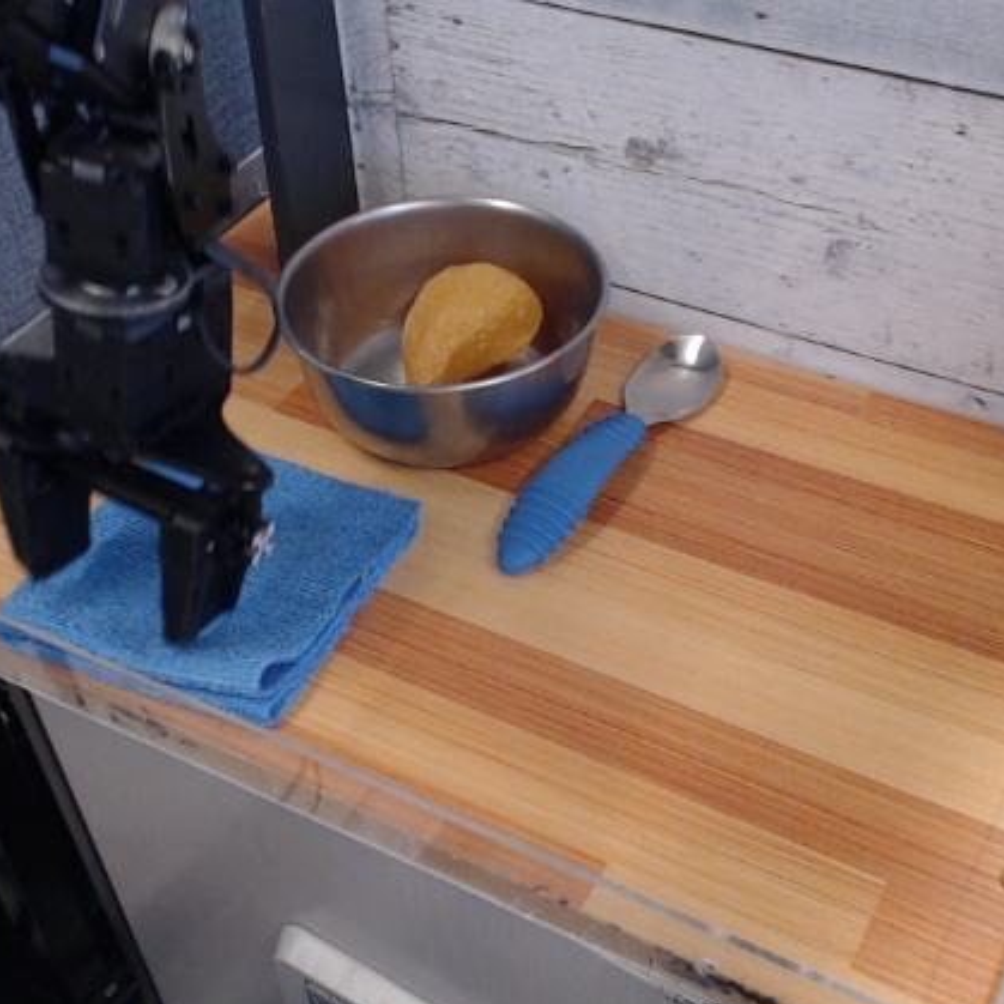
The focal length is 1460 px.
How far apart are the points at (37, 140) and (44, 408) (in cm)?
7.9
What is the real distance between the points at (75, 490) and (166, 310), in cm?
9.6
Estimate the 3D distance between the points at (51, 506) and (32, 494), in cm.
1.1
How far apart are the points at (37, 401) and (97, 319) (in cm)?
5.2
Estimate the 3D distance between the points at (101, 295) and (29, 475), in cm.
8.0
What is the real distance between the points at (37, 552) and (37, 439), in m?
0.039
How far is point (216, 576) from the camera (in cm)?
44.5
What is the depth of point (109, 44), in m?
0.325
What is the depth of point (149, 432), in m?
0.414
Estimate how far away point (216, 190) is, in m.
0.396
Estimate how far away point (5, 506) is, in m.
0.446
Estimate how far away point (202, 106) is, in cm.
37.3
